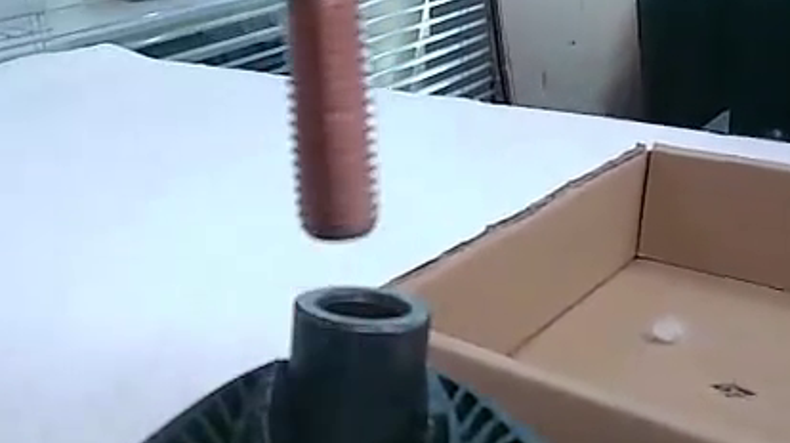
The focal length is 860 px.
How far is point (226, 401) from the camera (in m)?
0.119
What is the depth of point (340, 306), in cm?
12.8
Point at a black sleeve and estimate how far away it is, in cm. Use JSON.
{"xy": [353, 371], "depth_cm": 11.7}
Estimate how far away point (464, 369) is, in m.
0.180
